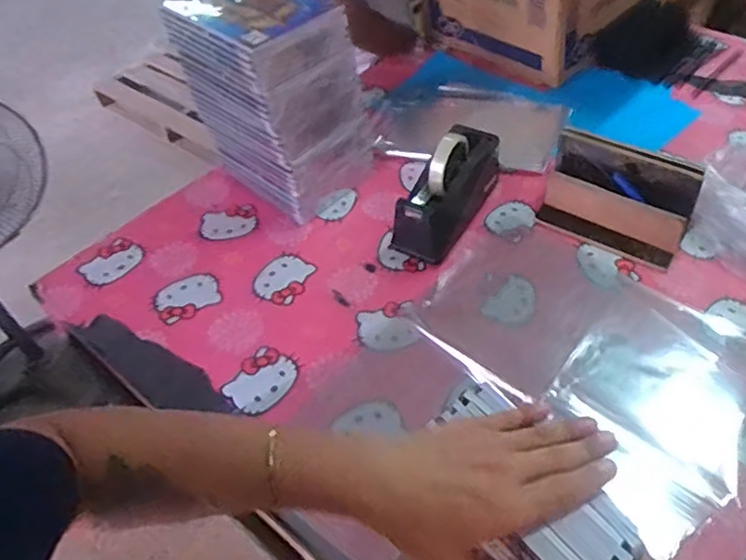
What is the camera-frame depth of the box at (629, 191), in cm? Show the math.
Opposite edges: (547, 176), (688, 223)
Physical span parallel to the image plane: about 20.3 cm
Apparent span = sqrt((688 - 547)^2 + (223 - 176)^2) = 149 px
Focal length: about 610 px
Distance = focal length * physical span / apparent span = 610 * 20.3 / 149 = 83.1 cm
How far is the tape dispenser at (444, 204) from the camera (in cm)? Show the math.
Opposite edges: (490, 133), (404, 254)
Physical span parallel to the image plane: about 20.7 cm
Apparent span = sqrt((490 - 404)^2 + (254 - 133)^2) = 148 px
Distance = focal length * physical span / apparent span = 610 * 20.7 / 148 = 85.3 cm
